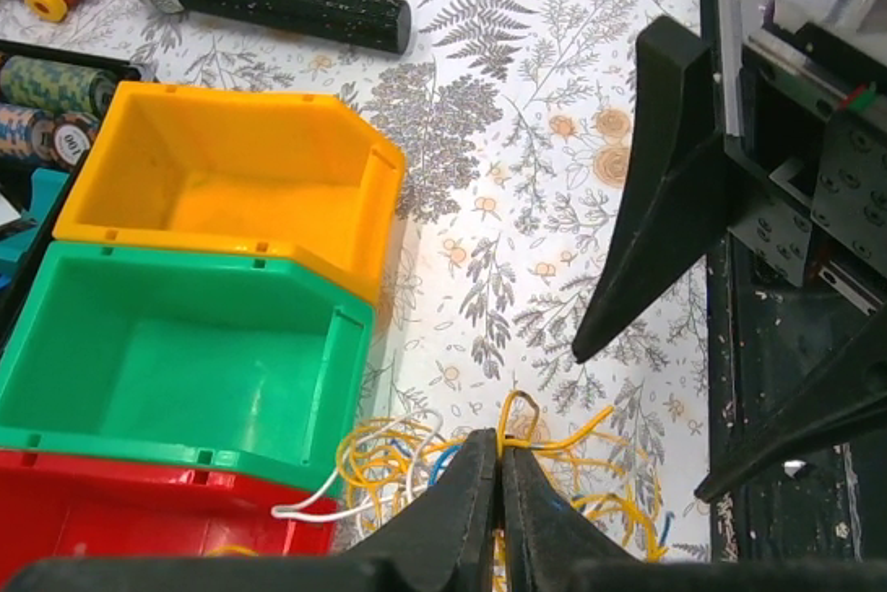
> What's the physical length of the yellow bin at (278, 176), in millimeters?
183 millimeters
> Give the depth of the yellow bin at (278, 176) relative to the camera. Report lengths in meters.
0.464 meters
